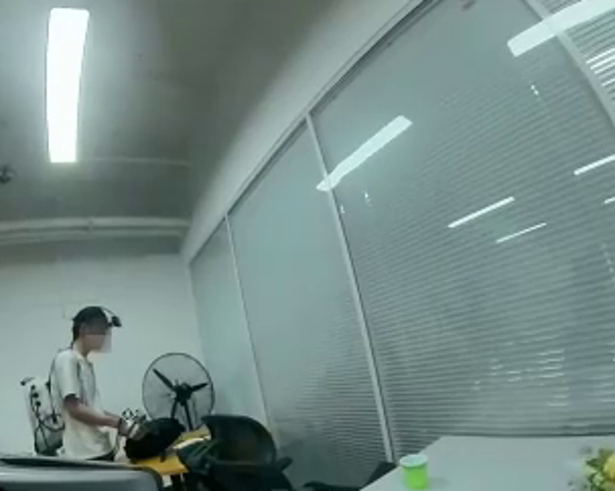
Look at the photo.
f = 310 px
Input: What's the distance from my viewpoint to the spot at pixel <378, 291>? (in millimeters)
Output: 1211 millimeters
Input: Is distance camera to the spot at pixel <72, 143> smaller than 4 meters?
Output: Yes
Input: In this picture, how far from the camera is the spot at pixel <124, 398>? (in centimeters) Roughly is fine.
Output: 222 centimeters
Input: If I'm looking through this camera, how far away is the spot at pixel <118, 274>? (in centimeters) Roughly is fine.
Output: 267 centimeters
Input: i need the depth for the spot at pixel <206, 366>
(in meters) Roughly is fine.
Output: 2.67 meters
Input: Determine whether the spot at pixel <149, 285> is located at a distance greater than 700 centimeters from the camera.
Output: No
